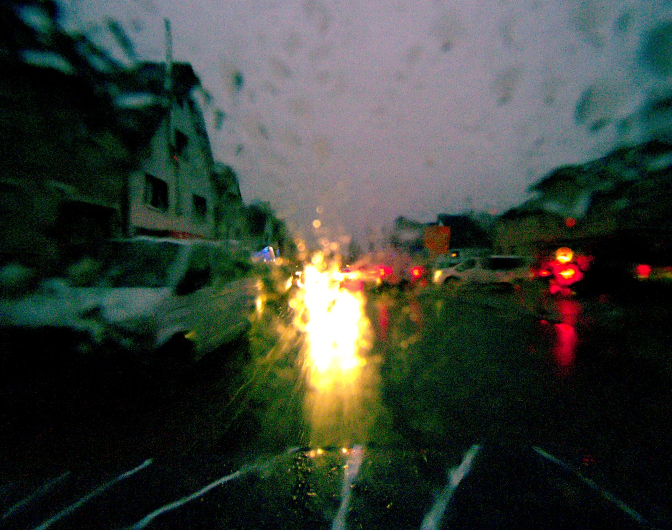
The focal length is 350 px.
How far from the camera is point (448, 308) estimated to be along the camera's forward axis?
19.4 m

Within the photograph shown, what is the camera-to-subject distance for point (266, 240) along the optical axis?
46675 mm

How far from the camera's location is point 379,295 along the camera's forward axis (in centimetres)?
1797

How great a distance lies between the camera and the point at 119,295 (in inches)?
145

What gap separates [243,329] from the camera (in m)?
6.51

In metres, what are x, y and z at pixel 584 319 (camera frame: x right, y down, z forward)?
(7.30, 1.60, 9.72)

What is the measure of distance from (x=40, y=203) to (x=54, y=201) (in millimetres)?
779

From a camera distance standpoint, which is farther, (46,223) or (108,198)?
(108,198)

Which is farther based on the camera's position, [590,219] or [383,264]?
[590,219]

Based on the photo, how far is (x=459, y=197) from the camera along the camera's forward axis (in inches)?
887

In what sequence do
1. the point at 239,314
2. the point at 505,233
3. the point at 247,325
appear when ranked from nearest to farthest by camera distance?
the point at 239,314
the point at 247,325
the point at 505,233

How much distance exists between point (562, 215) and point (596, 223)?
3.82 meters

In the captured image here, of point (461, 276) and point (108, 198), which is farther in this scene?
point (461, 276)

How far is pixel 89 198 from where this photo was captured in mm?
11324

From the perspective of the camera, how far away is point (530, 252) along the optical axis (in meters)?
35.2

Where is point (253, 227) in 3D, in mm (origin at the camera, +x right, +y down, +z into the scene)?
(-10350, -4751, 45835)

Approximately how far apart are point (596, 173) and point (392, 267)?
24.9m

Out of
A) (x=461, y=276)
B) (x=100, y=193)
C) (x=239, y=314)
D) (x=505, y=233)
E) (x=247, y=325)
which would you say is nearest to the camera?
(x=239, y=314)

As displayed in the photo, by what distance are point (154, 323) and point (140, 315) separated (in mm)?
161

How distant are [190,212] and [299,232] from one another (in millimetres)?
56162

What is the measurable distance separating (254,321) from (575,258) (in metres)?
32.5

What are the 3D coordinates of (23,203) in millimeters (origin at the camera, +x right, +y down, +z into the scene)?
(-7594, -1487, 9147)

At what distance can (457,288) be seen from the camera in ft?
63.2
